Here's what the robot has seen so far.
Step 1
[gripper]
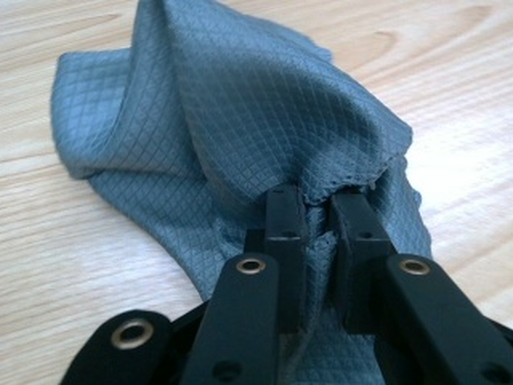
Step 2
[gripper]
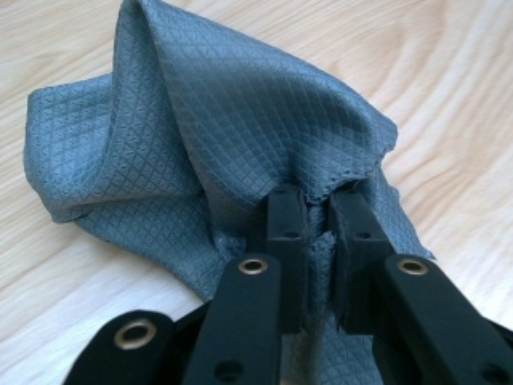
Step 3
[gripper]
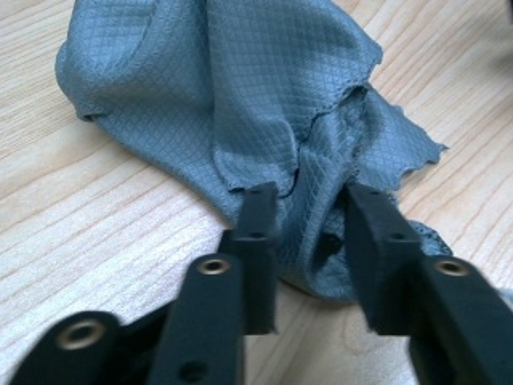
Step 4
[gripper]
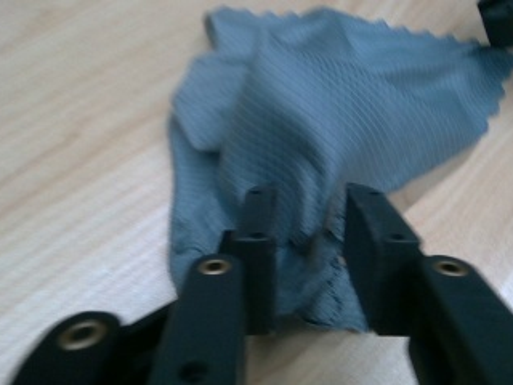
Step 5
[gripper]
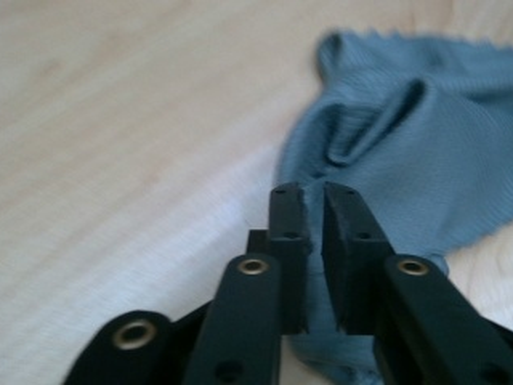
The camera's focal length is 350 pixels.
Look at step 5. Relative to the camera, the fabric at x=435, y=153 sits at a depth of 5.6 inches.
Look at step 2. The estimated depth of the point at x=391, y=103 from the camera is 6.0 inches.
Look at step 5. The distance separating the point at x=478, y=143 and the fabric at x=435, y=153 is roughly 1.1 inches.
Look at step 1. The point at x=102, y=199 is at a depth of 4.9 inches.
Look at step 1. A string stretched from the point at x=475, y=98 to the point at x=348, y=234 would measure 4.0 inches.
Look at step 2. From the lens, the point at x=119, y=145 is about 3.6 inches away.
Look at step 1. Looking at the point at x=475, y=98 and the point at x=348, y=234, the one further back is the point at x=475, y=98.
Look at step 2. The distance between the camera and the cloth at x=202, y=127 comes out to 3.5 inches.
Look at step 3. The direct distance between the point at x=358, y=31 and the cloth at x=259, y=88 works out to 1.3 inches.
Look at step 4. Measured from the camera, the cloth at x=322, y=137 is 4.1 inches away.
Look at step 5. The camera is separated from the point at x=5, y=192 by 6.1 inches.
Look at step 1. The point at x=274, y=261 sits 2.8 inches from the camera.
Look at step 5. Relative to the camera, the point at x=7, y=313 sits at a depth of 5.2 inches.
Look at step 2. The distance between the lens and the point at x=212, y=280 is 3.7 inches.
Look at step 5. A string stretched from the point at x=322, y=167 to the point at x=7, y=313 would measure 5.3 inches.
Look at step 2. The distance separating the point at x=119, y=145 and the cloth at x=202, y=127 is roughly 0.9 inches.
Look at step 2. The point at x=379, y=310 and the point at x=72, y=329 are 3.5 inches apart.
